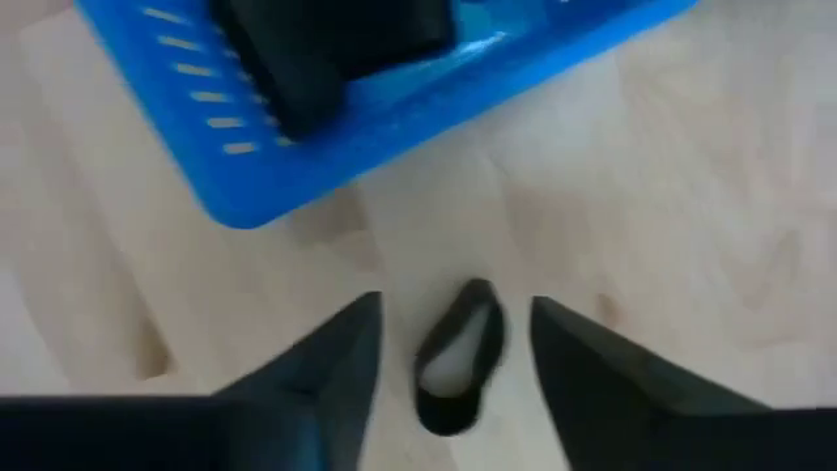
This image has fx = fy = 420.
| fingertips to the blue basket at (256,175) along approach axis (cm) | 1 |
| end effector centering move for the blue basket (cm) | left 5; up 3 |
